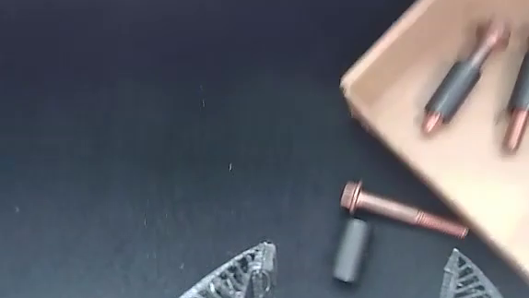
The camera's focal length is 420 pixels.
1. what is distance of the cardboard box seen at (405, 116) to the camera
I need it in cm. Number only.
25.8
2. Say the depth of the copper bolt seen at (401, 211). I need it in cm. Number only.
24.6
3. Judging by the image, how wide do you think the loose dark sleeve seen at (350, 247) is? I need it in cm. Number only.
1.4
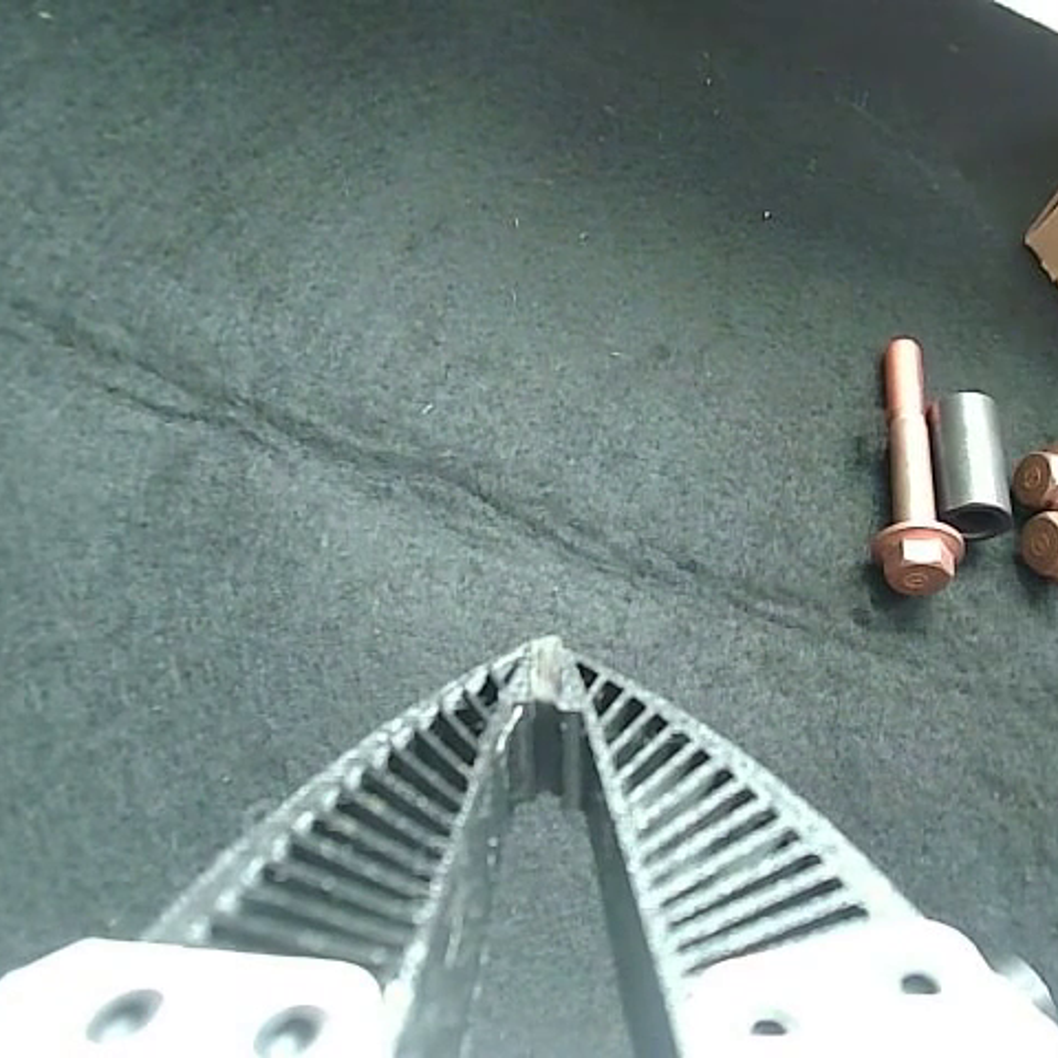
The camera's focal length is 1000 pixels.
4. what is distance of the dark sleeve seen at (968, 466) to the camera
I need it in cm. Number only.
23.6
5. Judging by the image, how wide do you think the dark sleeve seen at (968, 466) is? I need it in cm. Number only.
1.7
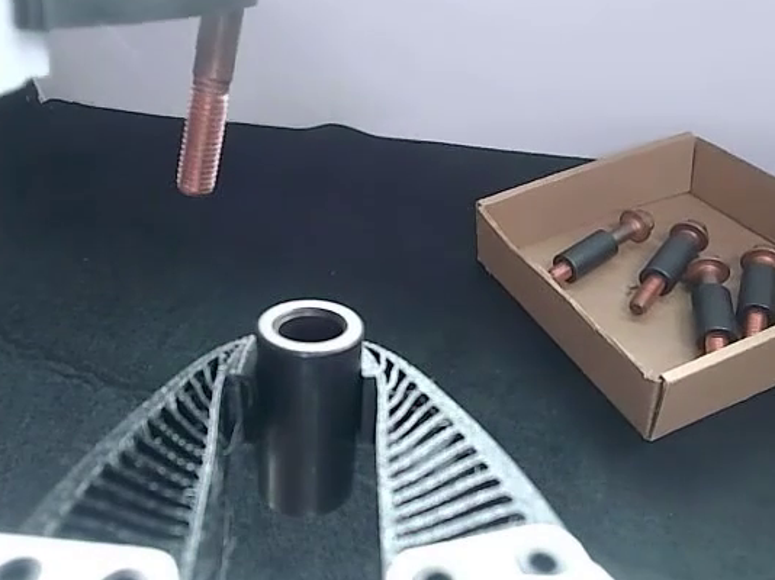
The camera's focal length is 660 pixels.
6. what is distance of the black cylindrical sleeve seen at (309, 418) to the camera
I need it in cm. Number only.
12.0
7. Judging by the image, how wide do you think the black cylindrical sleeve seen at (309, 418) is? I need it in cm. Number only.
2.1
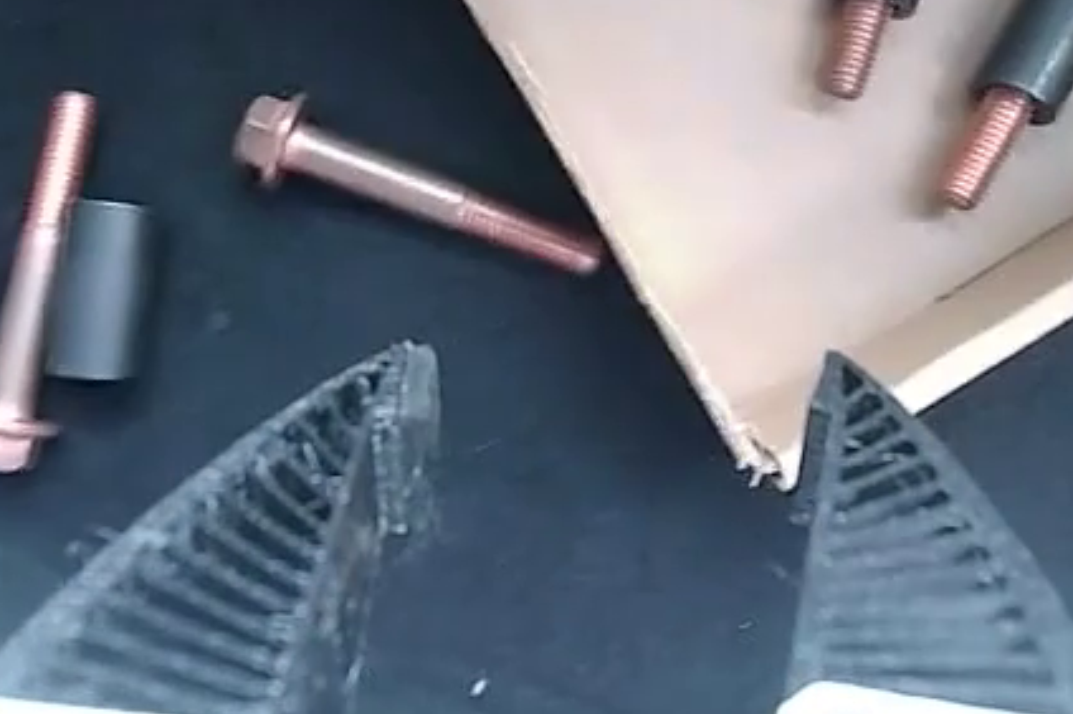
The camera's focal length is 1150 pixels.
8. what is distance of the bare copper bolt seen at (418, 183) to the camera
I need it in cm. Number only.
22.7
